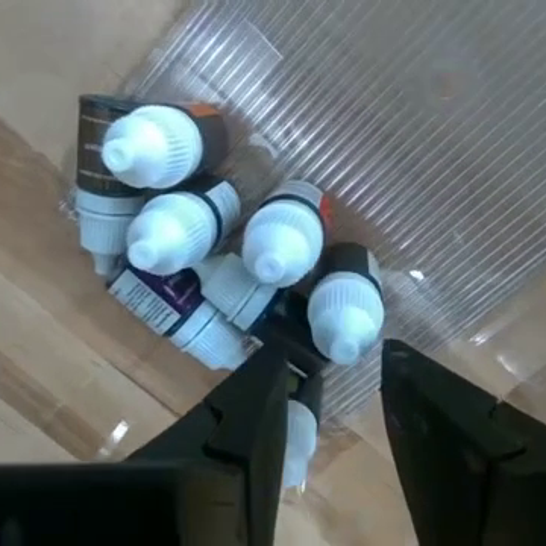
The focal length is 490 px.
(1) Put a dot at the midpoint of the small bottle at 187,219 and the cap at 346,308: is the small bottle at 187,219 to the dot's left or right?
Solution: Left.
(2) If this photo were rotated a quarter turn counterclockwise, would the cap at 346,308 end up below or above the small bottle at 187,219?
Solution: Above.
